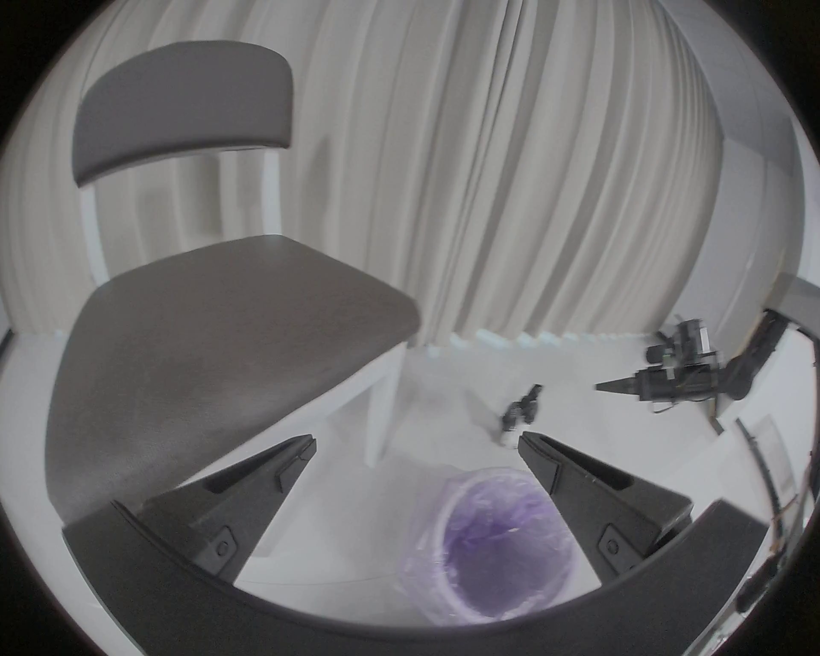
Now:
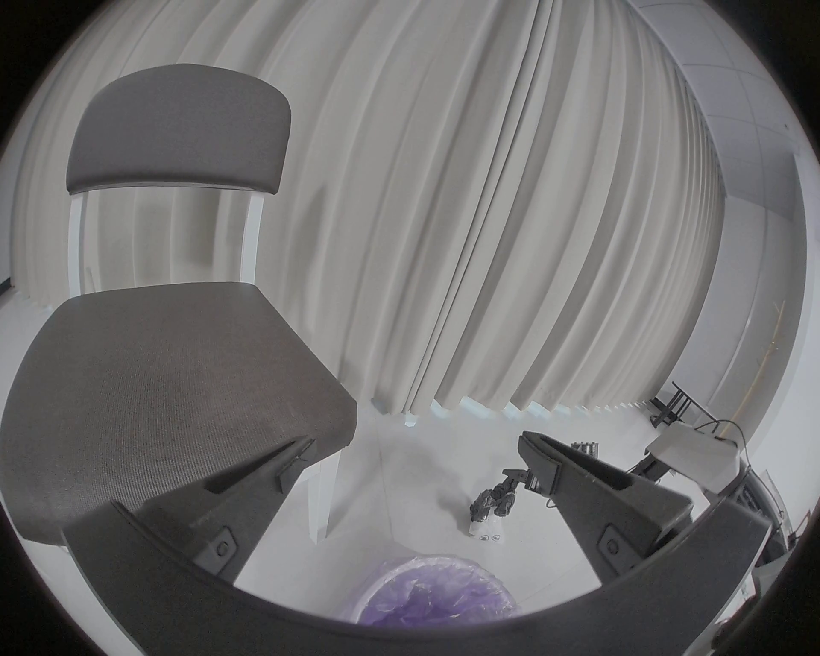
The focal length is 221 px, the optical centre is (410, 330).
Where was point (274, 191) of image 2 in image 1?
[287, 145]
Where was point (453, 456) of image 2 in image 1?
[477, 380]
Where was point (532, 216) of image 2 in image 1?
[529, 148]
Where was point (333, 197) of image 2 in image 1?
[340, 147]
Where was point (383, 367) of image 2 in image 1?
hidden
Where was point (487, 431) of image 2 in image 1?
[503, 357]
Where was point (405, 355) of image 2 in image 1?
[424, 289]
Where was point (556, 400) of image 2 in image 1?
[564, 328]
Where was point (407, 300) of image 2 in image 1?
[419, 237]
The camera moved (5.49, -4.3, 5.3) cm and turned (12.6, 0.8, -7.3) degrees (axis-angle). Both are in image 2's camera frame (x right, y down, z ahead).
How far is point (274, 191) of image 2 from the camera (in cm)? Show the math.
Same point in image 1: (287, 145)
Lens distortion: too large to triangulate
Estimated depth: about 31.4 cm
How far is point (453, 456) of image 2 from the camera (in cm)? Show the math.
Same point in image 1: (477, 380)
Lens distortion: too large to triangulate
Estimated depth: about 67.4 cm
